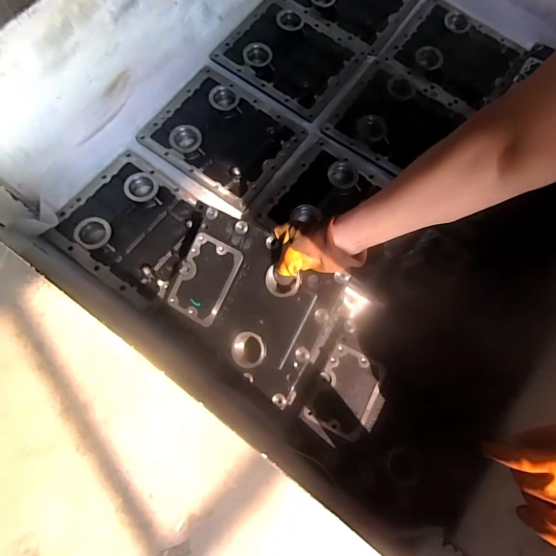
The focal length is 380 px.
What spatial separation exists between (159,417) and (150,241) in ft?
1.888

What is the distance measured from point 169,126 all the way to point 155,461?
2.644 ft

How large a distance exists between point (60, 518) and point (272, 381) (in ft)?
2.655

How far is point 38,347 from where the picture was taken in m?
1.070

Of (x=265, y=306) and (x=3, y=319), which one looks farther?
(x=3, y=319)

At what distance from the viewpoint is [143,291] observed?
2.117ft

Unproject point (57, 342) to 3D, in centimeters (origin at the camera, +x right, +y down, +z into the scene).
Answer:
(-58.8, 17.7, 105.8)

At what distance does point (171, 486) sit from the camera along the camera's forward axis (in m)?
0.957

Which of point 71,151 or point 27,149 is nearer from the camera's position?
point 27,149

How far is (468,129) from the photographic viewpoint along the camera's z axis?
341mm

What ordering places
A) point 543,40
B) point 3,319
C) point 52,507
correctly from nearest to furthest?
point 543,40 → point 52,507 → point 3,319

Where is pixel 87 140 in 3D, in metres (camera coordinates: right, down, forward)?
(-0.320, -0.230, 0.685)

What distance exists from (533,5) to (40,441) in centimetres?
150.2

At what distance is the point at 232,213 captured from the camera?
0.707 metres

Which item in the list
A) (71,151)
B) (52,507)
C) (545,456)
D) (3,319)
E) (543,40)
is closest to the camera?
(545,456)

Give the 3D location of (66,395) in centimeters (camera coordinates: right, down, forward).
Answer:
(-56.0, 31.7, 103.9)

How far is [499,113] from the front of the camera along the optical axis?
1.032 ft

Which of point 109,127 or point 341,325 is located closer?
point 341,325

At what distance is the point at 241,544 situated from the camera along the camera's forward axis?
3.043 feet

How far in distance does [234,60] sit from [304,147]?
23.2cm

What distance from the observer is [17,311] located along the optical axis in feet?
3.568

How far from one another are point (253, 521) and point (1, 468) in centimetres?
65.3

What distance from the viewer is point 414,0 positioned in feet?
2.800
